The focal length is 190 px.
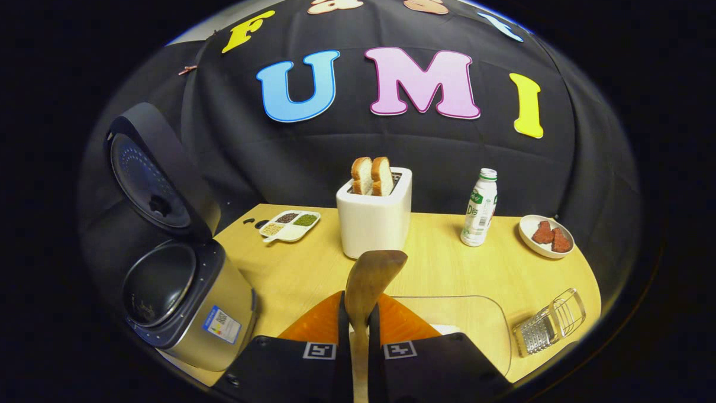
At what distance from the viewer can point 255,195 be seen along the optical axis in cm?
72.4

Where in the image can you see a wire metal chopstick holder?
[550, 323]

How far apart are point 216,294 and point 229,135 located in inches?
27.79

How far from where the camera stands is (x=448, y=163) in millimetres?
599

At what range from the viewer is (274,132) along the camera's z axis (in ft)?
2.086

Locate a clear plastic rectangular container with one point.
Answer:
[463, 323]

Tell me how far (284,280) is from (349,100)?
2.035 feet

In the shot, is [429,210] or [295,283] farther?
[429,210]

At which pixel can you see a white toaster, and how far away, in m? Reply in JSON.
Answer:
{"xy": [375, 219], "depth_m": 0.328}

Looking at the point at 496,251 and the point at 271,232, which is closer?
the point at 496,251

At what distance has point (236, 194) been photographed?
71.1cm

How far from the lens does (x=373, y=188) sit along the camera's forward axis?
351 millimetres

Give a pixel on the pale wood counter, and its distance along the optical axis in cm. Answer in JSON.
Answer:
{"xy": [451, 269], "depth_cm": 34.4}

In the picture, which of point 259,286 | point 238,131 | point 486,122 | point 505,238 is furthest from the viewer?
point 238,131

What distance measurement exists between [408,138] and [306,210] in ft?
1.450

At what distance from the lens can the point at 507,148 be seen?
0.516m

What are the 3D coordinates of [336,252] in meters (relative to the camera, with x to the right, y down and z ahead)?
(-0.049, 0.135, 0.423)

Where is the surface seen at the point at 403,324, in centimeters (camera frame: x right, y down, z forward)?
(2.6, 7.7, 8.3)

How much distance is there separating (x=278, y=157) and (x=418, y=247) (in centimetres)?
60.5

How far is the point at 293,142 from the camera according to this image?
649mm

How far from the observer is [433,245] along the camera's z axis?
0.427 m

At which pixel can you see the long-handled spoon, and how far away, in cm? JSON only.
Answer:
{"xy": [373, 275], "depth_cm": 9.7}
